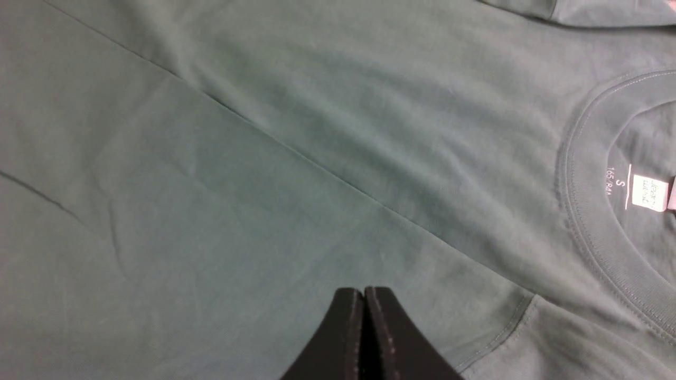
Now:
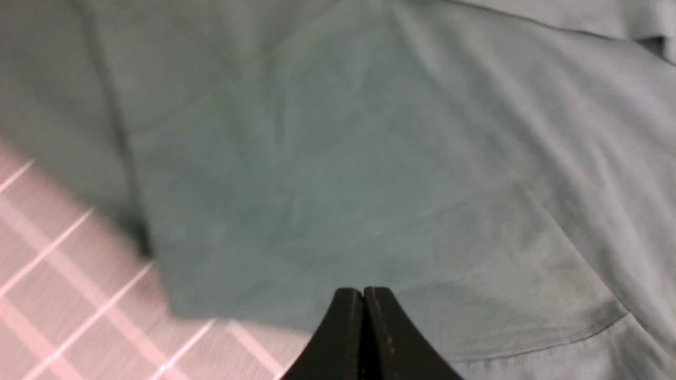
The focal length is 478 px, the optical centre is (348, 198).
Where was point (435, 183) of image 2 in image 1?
[301, 238]
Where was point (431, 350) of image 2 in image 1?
on the gripper
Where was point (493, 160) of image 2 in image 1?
[351, 194]
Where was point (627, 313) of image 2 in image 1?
[534, 296]
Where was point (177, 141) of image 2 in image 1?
[9, 294]
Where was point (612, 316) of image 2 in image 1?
[521, 305]
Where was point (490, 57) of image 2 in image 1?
[315, 98]
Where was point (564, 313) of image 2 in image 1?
[474, 321]
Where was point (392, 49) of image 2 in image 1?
[217, 122]
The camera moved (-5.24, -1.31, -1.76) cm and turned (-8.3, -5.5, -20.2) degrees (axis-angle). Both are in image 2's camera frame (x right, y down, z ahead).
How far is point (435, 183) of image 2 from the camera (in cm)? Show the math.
Match in image 1: (301, 238)
Lens distortion: small
Without the rotation = (301, 238) rotated by (8.3, 5.5, 20.2) degrees = (347, 159)
Shift in x = 347 - 435 = -88 px
Pixels from centre = 347 - 348 = -1 px
Depth = (focal length * move right - pixels from centre * move ahead) / shift = (478 * (-5.24) - (-1) * (-1.76)) / (-88) = (-2504.72 - 1.76) / (-88) = -2506.48 / (-88) = 28.5 cm
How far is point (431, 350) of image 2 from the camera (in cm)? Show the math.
Match in image 1: it moves with the camera, so can't triangulate
Depth ~ 8.5 cm
